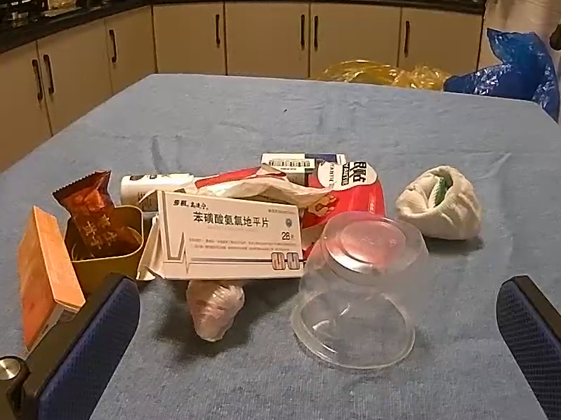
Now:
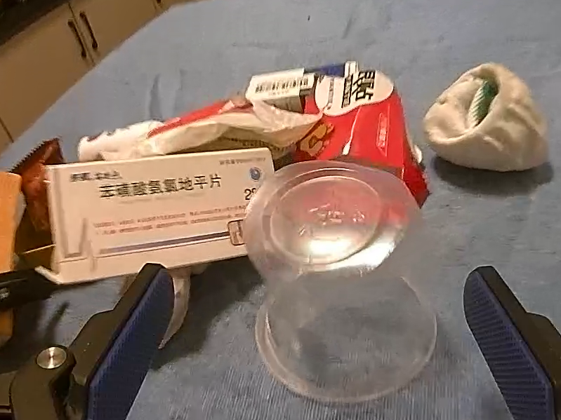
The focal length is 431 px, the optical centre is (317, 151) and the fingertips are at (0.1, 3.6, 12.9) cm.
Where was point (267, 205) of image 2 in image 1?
[336, 232]
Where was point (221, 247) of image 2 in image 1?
[266, 270]
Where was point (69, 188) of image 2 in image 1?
[172, 209]
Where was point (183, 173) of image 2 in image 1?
[246, 213]
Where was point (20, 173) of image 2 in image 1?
[65, 196]
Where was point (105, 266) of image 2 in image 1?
[195, 270]
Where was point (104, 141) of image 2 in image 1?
[148, 182]
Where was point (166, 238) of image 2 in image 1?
[233, 257]
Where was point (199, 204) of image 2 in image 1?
[254, 237]
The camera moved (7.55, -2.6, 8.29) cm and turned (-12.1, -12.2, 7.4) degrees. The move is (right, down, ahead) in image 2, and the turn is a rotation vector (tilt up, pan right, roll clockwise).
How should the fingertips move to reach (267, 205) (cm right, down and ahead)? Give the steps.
Match in image 1: (336, 232)
Lens distortion: small
With the camera's turn undone = (336, 232) rotated by (12.1, 12.2, -7.4) degrees = (434, 132)
Disparity in x = 434 - 267 = 167 px
Pixels from centre = 434 - 317 = 117 px
Depth = (focal length * move right - pixels from centre * move ahead) / disparity = (431 * 7.55 - 117 * 8.29) / 167 = (3254.05 - 969.93) / 167 = 2284.12 / 167 = 13.7 cm
Right of the camera = (x - centre x) * depth / focal length = (267 - 317) * 13.7 / 431 = -1.6 cm
Down from the camera = (y - centre y) * depth / focal length = (205 - 151) * 13.7 / 431 = 1.7 cm
From the fingertips = (right, down, depth) - fingertips = (-1.6, 1.7, 13.7) - (0.1, 3.6, 12.9) = (-1.7, -1.9, 0.8) cm
Would closing now pinch that exact spot? maybe
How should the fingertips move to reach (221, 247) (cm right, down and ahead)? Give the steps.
Match in image 1: (266, 270)
Lens distortion: small
With the camera's turn undone = (266, 270) rotated by (12.1, 12.2, -7.4) degrees = (368, 176)
Disparity in x = 368 - 221 = 147 px
Pixels from centre = 368 - 317 = 51 px
Depth = (focal length * move right - pixels from centre * move ahead) / disparity = (431 * 7.55 - 51 * 8.29) / 147 = (3254.05 - 422.79) / 147 = 2831.26 / 147 = 19.3 cm
Right of the camera ≈ -4.5 cm
Down from the camera ≈ 4.5 cm
From the fingertips = (right, down, depth) - fingertips = (-4.5, 4.5, 19.3) - (0.1, 3.6, 12.9) = (-4.6, 0.9, 6.4) cm
Would closing now pinch that exact spot? no
